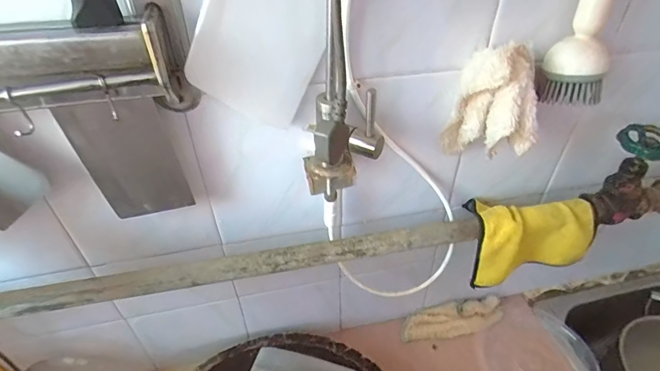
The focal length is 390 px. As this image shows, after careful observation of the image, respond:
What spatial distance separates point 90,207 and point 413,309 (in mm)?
512

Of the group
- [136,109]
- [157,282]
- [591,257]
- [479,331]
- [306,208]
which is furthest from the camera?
[591,257]

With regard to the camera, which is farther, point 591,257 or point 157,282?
point 591,257

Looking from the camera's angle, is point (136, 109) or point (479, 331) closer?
point (136, 109)

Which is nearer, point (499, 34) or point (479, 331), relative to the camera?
point (499, 34)

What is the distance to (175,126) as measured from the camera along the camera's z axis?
0.373m

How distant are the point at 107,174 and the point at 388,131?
280 mm

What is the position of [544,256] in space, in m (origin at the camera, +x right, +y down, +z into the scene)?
(0.283, 0.093, 0.508)

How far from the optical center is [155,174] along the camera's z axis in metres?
0.376

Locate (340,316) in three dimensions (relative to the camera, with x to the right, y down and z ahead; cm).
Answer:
(1.8, 22.1, 65.4)

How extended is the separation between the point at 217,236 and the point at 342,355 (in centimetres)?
26.8

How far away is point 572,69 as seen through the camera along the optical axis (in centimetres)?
37.0

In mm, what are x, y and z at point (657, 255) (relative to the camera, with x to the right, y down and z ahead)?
(634, 136, 739)

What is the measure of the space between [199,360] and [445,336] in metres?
0.406

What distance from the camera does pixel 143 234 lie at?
17.81 inches

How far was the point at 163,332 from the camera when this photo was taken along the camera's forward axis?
58.2 cm

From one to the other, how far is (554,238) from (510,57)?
10.59 inches

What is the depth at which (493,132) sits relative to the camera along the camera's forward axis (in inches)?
14.75

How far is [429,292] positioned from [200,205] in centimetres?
42.4

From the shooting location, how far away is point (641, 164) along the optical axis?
0.437 m

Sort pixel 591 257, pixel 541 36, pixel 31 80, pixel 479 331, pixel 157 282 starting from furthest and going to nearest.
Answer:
pixel 591 257 > pixel 479 331 > pixel 157 282 > pixel 541 36 > pixel 31 80

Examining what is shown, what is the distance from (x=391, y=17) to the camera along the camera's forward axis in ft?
1.156

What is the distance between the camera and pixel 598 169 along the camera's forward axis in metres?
0.547
